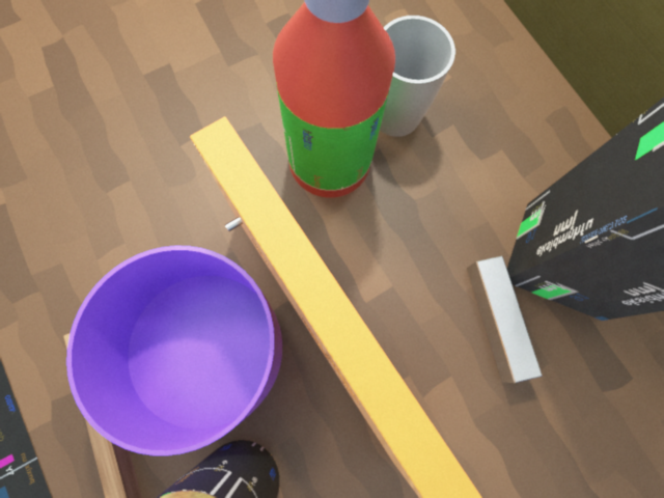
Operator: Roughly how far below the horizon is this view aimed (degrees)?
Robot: 75
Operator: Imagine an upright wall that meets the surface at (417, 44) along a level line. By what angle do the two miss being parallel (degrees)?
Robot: 2
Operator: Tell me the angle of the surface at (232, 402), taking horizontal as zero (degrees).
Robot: 0
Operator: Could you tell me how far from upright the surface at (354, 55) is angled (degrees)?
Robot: 30
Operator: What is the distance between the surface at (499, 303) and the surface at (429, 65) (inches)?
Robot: 7.2
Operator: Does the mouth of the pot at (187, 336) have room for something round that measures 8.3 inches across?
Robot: nope
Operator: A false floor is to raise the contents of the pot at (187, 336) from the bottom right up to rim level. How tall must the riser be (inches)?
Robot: 2.7
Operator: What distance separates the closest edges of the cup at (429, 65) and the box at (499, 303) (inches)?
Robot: 4.6
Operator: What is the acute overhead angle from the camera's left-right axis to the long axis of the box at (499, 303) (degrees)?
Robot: 77
